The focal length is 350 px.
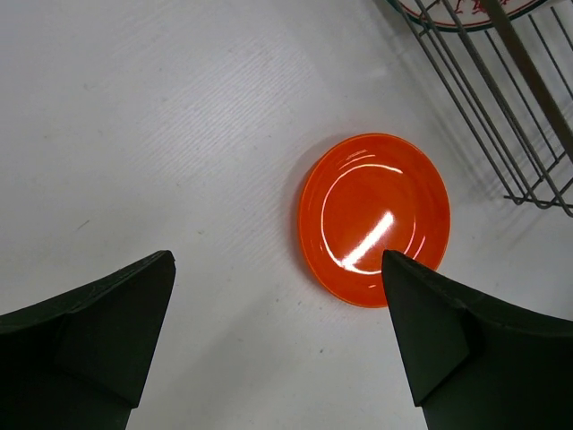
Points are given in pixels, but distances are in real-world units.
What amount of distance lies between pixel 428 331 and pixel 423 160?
0.245 m

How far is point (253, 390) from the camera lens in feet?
0.942

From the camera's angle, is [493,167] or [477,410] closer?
[477,410]

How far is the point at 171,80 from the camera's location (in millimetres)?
264

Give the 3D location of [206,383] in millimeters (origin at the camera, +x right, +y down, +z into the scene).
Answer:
(-65, 129, 275)

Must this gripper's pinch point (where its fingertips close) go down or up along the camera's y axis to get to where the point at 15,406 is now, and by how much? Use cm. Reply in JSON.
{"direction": "down", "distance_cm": 2.0}

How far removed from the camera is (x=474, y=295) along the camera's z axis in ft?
0.304

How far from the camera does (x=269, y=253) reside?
0.289 metres

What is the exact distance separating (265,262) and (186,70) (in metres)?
0.163

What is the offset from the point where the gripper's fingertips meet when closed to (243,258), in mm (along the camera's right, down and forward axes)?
(-31, 15, 134)

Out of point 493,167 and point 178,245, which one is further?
point 493,167

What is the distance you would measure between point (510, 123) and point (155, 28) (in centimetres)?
34.6

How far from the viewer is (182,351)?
269 mm

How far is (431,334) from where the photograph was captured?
9.9cm

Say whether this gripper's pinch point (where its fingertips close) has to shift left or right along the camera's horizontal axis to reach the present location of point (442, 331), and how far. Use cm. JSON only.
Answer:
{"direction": "right", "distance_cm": 4.6}

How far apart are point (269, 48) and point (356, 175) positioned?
0.128 metres

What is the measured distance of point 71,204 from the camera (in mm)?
245

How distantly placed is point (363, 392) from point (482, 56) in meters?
0.349

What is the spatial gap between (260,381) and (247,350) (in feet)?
0.095

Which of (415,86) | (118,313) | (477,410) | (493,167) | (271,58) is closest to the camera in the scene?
(477,410)

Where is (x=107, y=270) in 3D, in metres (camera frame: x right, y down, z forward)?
(-0.132, 0.037, 0.253)

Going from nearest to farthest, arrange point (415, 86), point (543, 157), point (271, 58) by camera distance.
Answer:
point (271, 58) → point (415, 86) → point (543, 157)

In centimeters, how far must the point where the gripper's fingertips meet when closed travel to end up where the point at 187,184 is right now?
14.6

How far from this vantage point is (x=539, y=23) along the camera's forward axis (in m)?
0.373

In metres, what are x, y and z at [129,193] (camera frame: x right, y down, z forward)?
(-0.118, -0.019, 0.257)

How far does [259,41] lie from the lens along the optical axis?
11.19 inches

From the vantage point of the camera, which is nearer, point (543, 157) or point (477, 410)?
point (477, 410)
